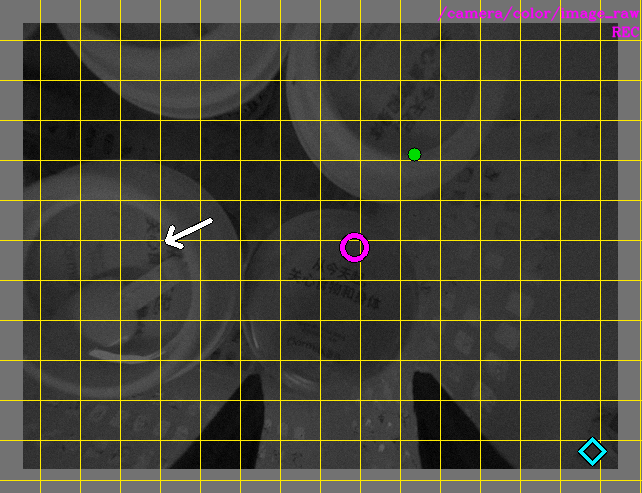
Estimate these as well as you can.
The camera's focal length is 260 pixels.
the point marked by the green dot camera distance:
0.071 m
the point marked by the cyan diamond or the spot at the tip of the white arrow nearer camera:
the spot at the tip of the white arrow
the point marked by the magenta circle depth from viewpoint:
0.103 m
